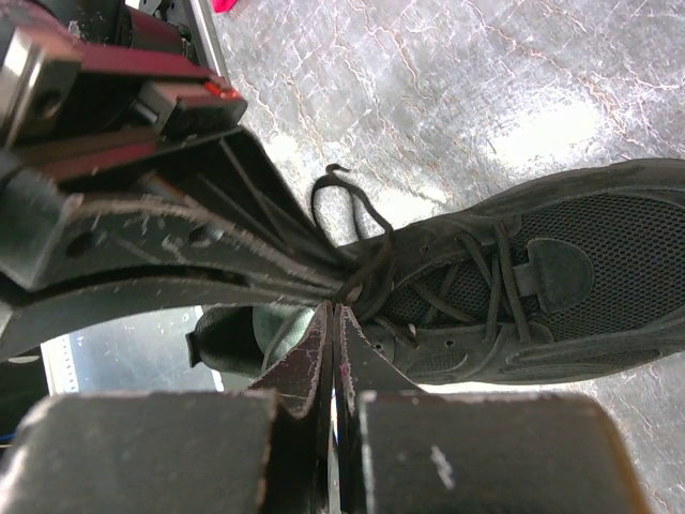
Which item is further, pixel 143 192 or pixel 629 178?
pixel 629 178

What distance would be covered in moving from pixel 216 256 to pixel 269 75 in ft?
0.915

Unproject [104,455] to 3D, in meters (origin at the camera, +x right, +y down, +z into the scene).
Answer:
(-0.018, 0.015, 0.032)

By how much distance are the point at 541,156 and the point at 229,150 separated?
6.85 inches

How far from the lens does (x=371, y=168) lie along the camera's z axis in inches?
11.70

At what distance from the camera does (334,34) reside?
1.017 ft

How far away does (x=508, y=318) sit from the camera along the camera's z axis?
171 mm

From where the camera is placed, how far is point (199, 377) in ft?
1.414

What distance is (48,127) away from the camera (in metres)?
0.083

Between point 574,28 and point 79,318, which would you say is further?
point 574,28

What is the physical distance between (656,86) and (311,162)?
8.58 inches

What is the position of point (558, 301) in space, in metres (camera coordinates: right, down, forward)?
(0.086, 0.017, 0.164)

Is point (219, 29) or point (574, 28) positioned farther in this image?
point (219, 29)

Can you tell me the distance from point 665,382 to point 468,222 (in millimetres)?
131

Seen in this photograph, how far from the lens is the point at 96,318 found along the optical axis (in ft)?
0.366

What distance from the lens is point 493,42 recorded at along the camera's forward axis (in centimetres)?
24.2

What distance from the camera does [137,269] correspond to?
0.113m
